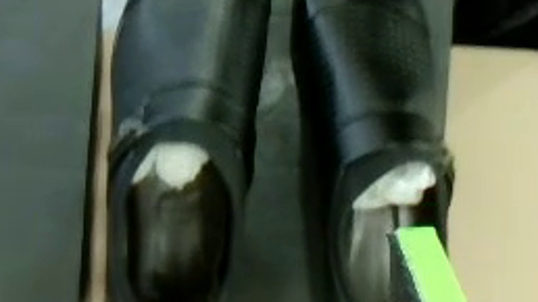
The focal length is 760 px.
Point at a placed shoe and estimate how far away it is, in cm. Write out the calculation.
Pixel: (363, 44)
Edge pixels: (312, 138), (443, 133)
Span in the image = √((443 − 312)² + (138 − 133)²) = 131 px
Actual span ≈ 7.5 cm
Distance from the camera = focal length × actual span ÷ span in the image = 760 × 7.5 ÷ 131 = 43.5 cm
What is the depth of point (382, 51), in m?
0.420
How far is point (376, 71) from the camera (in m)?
0.412
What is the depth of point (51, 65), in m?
0.471
